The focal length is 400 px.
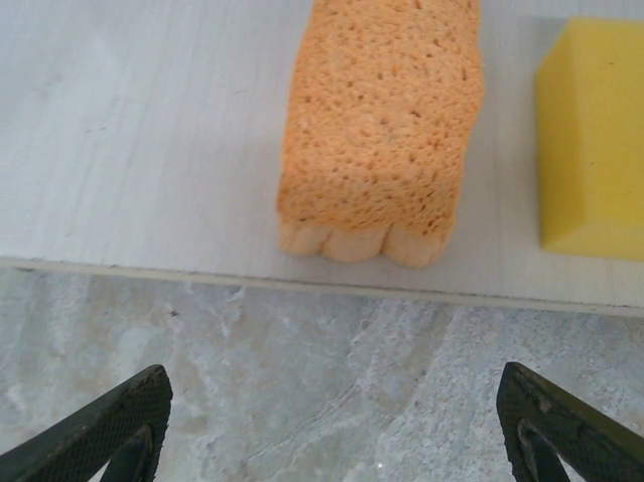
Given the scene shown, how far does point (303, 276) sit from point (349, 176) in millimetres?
44

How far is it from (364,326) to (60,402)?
0.158 meters

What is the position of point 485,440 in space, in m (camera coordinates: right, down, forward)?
(0.078, 0.096, 0.186)

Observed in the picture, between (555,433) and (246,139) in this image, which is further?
(246,139)

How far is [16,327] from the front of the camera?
8.29 inches

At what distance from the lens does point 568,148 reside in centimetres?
13.8

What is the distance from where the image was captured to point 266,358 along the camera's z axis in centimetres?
20.1

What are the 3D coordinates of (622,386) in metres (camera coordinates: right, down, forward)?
(0.149, 0.072, 0.192)

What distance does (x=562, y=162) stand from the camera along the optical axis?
0.141 meters

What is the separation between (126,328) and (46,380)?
46 mm

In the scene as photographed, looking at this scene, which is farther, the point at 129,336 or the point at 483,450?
the point at 129,336

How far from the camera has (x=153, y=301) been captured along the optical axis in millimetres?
213

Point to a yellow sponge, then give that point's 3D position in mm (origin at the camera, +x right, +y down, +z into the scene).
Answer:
[595, 131], at (93, -37, 131)

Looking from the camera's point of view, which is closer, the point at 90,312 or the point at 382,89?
the point at 382,89

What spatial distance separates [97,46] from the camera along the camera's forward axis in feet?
0.609

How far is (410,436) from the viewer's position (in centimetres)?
18.8

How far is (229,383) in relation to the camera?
0.198m

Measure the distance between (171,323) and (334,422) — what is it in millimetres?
98
